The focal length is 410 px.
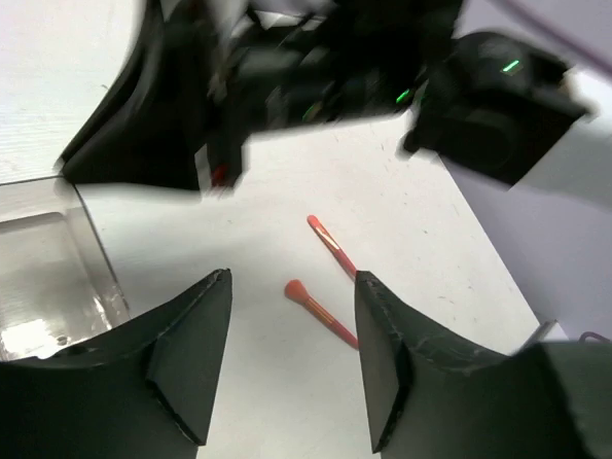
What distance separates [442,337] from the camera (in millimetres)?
84

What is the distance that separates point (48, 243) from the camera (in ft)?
1.124

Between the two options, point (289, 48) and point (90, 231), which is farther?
point (90, 231)

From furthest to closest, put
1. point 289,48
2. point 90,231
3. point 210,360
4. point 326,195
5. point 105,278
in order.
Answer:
point 326,195 > point 105,278 > point 90,231 > point 289,48 > point 210,360

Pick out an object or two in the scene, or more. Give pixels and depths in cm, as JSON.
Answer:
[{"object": "sticks", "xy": [320, 312], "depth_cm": 46.4}]

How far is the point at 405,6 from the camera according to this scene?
18.9 centimetres

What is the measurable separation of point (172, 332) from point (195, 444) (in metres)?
0.037

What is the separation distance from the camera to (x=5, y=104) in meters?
0.375

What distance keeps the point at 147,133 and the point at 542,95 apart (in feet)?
0.648

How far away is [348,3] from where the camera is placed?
0.621 feet

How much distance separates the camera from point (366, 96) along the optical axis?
22.0cm

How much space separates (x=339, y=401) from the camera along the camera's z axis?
1.420 ft

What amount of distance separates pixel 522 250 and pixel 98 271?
0.749 m

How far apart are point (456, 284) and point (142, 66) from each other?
58.0 centimetres

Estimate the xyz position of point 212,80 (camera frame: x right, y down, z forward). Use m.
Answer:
(-0.041, -0.065, 0.177)

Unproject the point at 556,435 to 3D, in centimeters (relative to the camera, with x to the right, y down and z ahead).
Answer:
(2.2, 1.8, 3.4)

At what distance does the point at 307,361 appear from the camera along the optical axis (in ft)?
1.416

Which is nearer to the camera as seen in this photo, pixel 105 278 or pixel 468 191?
pixel 105 278
